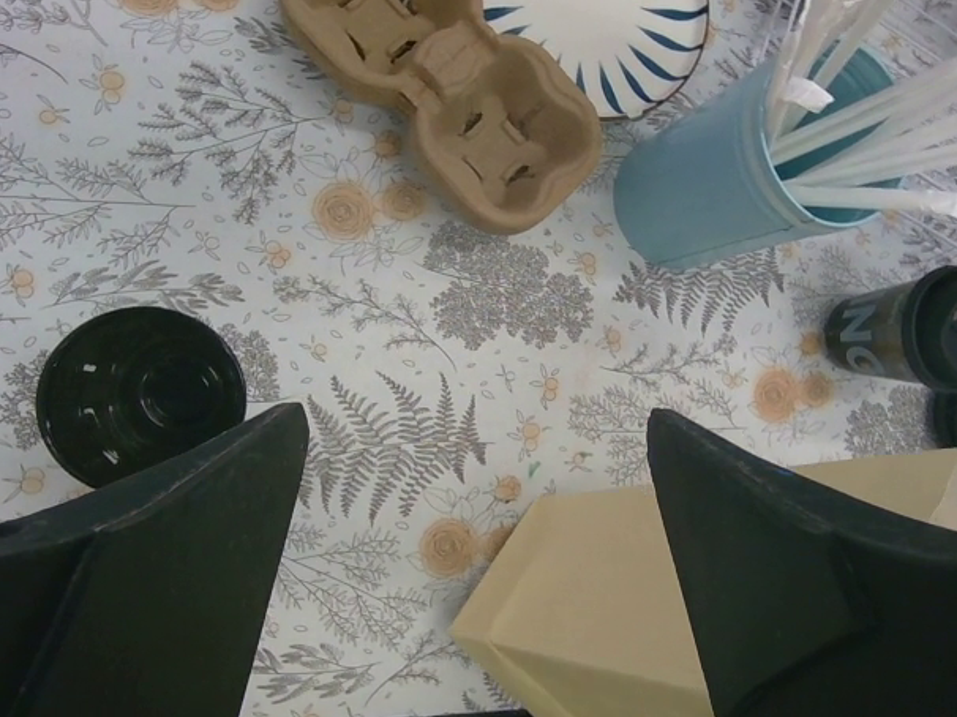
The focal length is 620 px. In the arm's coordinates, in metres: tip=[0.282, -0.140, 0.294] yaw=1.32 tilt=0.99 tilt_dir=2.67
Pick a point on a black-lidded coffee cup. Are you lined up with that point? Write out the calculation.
Black-lidded coffee cup: pixel (926, 332)
Going straight down, the gripper lands at: (348, 405)
Gap right in the image ≈ 0.374 m
Gap up in the image ≈ 0.049 m
Image right, in the arm's axes = (cos(yaw), sin(yaw)) = (cos(1.32), sin(1.32)) = (0.248, 0.969)
Image up, in the arm's axes = (-sin(yaw), cos(yaw)) = (-0.969, 0.248)
Move = gap right · image right + gap up · image up = 0.374 · (0.248, 0.969) + 0.049 · (-0.969, 0.248) = (0.045, 0.375) m
Goal = tip + move = (0.282, -0.140) + (0.045, 0.375) = (0.327, 0.235) m
Distance to move = √(0.045² + 0.375²) = 0.378 m
Lined up (within 0.02 m)? 0.378 ≥ 0.02, so no
